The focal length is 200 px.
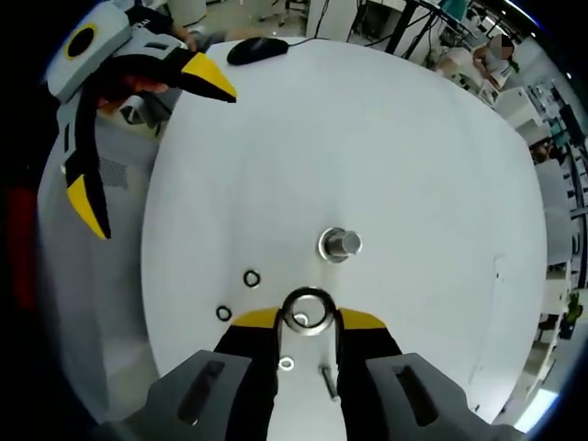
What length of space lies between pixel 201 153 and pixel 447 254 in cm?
36.2

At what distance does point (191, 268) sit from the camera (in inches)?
7.70

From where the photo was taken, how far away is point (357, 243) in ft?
0.471

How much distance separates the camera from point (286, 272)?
0.663 feet

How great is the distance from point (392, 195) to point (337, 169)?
77 millimetres

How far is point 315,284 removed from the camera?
0.202 metres

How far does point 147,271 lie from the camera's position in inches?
7.48

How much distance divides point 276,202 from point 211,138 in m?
0.127

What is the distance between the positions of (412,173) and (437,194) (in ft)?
0.173

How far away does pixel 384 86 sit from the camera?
255 mm

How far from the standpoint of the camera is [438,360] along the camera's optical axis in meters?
0.193

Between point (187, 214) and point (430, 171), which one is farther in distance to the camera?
point (430, 171)

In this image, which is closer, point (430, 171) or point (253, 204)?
point (253, 204)

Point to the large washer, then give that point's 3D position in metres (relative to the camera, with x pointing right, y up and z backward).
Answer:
[308,310], at (0.008, -0.093, -0.198)

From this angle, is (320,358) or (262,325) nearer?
(262,325)

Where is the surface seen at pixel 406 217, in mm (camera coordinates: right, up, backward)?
(133, 9, -220)

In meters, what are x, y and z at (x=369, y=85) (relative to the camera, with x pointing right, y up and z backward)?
(0.116, 0.233, -0.252)

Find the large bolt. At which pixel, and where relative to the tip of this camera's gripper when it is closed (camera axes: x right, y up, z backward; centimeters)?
(340, 244), offset (2.7, 4.6, -2.3)

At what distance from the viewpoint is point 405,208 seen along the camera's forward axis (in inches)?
8.74
